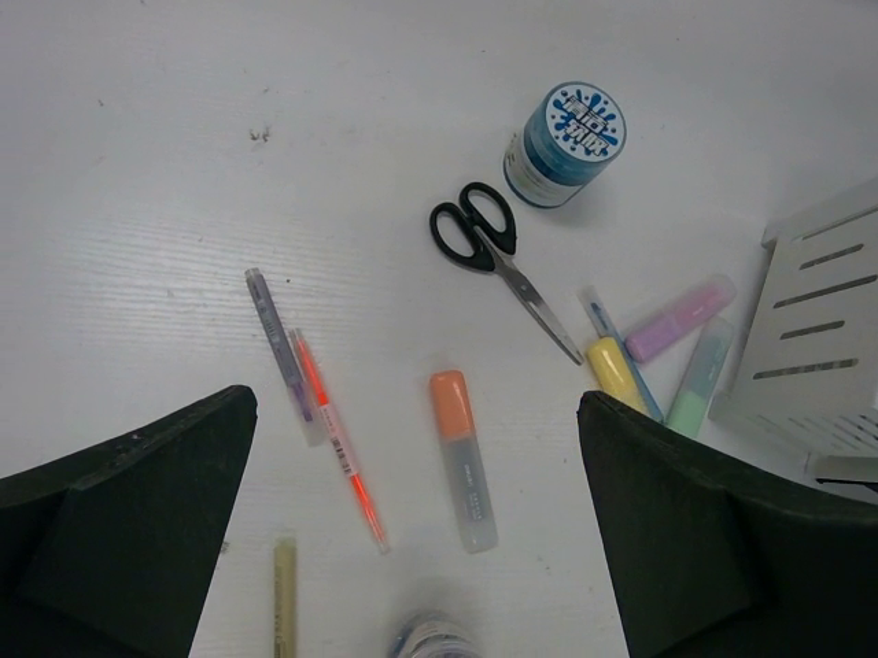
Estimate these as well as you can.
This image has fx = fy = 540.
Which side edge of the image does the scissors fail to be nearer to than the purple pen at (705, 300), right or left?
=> Right
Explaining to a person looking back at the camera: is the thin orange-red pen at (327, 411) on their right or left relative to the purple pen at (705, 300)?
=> Right
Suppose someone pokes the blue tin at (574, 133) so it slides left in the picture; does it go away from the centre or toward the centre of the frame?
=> Toward the centre
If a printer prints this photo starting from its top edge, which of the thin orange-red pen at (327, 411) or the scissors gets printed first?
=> The scissors
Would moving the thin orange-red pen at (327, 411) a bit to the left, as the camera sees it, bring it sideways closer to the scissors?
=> No
